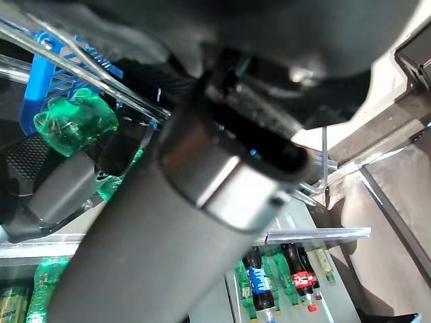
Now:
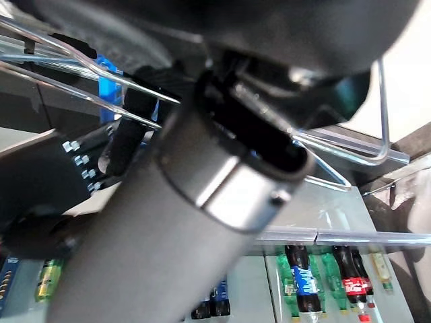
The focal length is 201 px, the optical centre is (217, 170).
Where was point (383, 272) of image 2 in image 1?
[325, 266]
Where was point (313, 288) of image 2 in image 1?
[266, 285]
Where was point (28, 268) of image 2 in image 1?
out of view
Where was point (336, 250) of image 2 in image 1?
[284, 248]
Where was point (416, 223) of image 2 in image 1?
[347, 220]
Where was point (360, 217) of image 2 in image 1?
[303, 218]
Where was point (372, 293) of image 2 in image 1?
[318, 286]
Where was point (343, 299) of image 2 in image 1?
[294, 294]
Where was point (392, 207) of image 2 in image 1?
[328, 208]
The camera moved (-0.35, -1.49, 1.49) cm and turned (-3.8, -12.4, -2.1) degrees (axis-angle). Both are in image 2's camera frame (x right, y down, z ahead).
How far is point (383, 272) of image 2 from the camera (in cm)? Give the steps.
In image 1: (325, 266)
Lens distortion: small
Corrected for the turn = (325, 266) rotated by (3.8, 12.4, 2.1) degrees = (380, 269)
Shift in x = 380 - 383 = -3 px, too small to triangulate
Depth ≈ 86.6 cm
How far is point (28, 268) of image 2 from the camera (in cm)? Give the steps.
In image 1: out of view, so can't triangulate
Depth ≈ 48.9 cm
